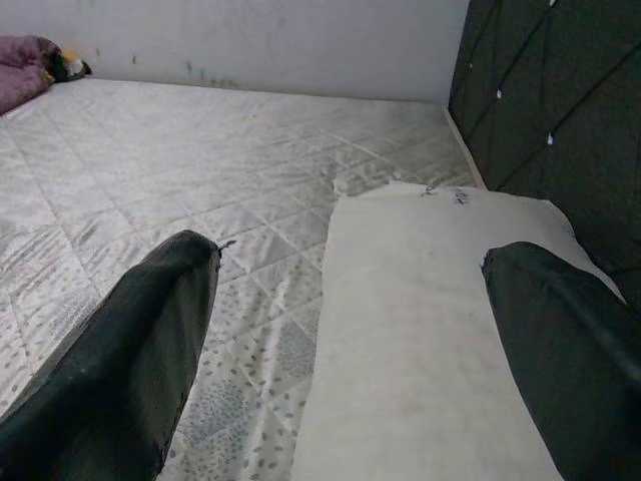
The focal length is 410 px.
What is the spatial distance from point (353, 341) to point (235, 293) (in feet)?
0.865

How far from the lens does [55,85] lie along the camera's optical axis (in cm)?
130.7

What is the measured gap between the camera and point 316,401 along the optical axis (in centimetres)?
37.6

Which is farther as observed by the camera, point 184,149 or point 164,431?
point 184,149

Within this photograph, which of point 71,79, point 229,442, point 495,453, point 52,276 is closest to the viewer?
point 495,453

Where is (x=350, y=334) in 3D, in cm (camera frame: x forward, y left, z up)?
(40.2, -2.8, -9.6)

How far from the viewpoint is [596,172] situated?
511 millimetres

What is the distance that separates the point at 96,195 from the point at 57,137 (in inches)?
13.30

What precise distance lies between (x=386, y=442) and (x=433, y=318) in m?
0.119

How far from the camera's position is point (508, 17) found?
0.831 meters

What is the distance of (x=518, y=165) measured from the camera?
2.396 feet

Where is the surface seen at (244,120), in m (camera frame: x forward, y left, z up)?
(1.138, 0.213, 0.323)

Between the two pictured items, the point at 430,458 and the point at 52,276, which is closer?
the point at 430,458

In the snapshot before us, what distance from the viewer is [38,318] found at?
54.8cm

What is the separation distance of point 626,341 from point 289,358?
48.0cm

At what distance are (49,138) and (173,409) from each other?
3.785ft

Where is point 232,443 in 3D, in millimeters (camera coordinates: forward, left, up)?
(426, 93, -216)

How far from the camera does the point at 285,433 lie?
0.440m

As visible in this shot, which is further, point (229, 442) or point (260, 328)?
point (260, 328)

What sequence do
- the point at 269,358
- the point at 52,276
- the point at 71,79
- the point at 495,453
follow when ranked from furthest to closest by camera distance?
the point at 71,79
the point at 52,276
the point at 269,358
the point at 495,453

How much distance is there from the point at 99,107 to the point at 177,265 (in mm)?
1313

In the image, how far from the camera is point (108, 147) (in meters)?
0.969

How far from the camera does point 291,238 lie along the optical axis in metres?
0.715
